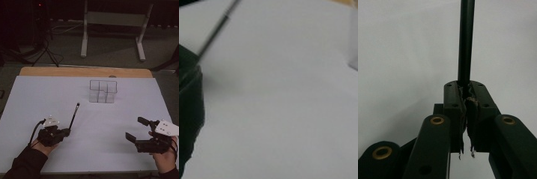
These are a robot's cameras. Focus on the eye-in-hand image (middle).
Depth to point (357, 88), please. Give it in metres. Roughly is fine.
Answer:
0.34
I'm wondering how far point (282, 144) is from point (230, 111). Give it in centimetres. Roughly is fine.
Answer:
8
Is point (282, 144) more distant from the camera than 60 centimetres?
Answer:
no
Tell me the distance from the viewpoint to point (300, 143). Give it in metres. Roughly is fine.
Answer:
0.29
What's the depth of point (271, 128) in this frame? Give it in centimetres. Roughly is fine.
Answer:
31
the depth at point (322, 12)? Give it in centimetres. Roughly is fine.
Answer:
53
